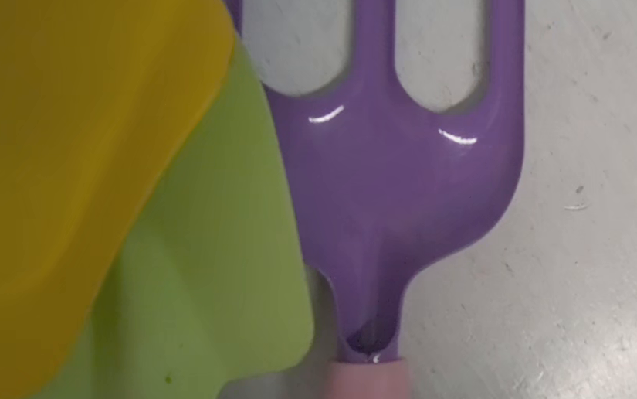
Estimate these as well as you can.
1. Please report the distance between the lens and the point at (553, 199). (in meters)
The point at (553, 199) sits about 0.12 meters away.
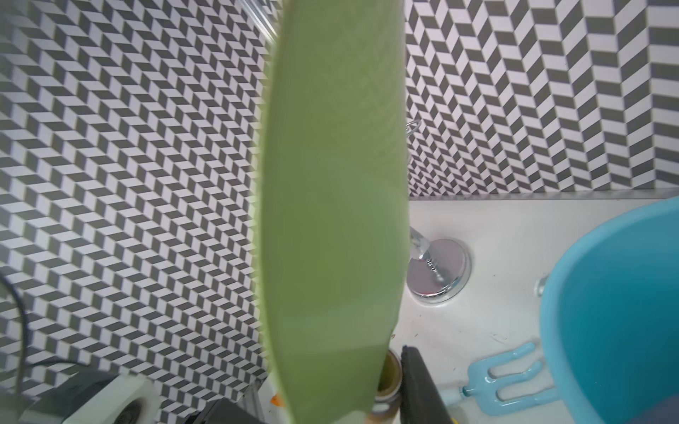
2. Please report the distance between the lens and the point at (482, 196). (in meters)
The point at (482, 196) sits about 0.59 meters away.
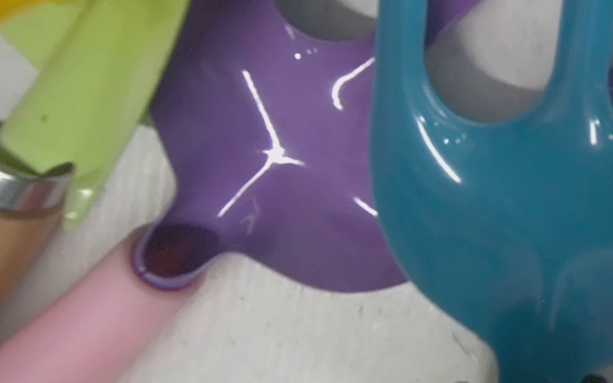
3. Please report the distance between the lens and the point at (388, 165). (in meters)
The point at (388, 165) sits about 0.09 meters away.
